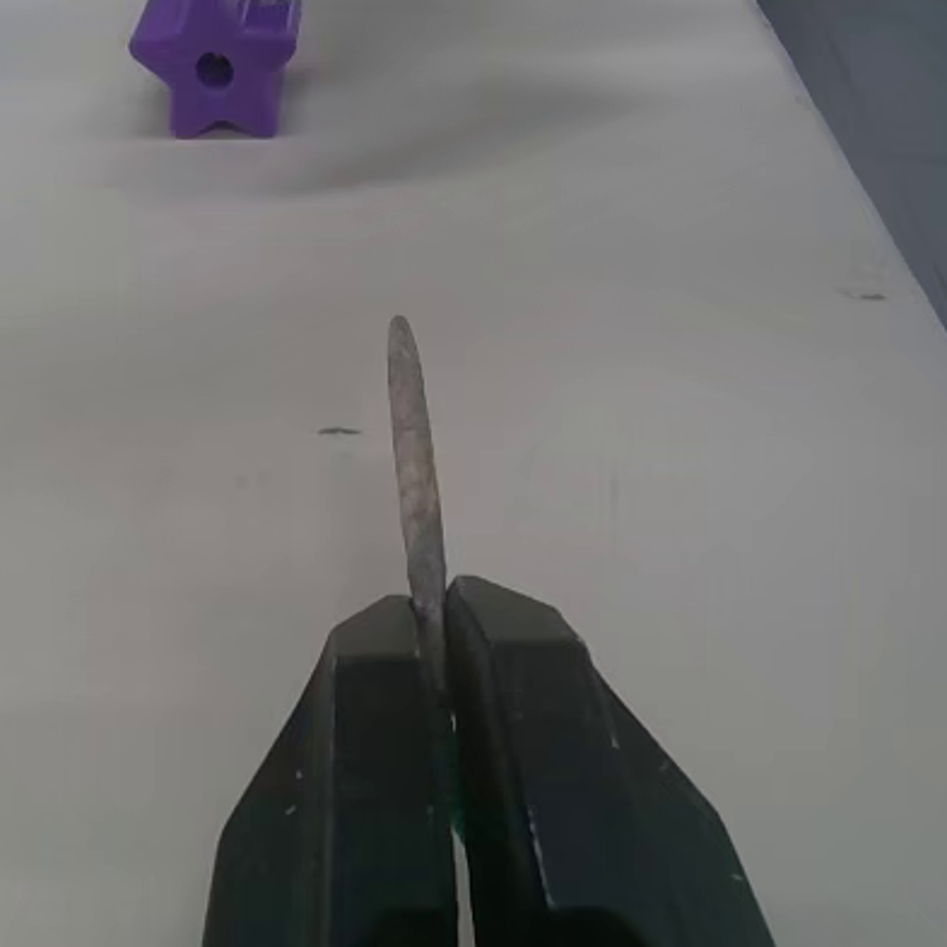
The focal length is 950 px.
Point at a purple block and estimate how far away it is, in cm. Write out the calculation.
Location: (218, 42)
Endpoints: (131, 46), (295, 46)
Span in pixels = 295 − 131 = 164 px
True span ≈ 3.3 cm
Depth = focal length × true span ÷ span in pixels = 950 × 3.3 ÷ 164 = 19.1 cm
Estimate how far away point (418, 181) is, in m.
0.189
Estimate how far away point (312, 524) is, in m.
0.138
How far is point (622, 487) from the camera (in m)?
0.141
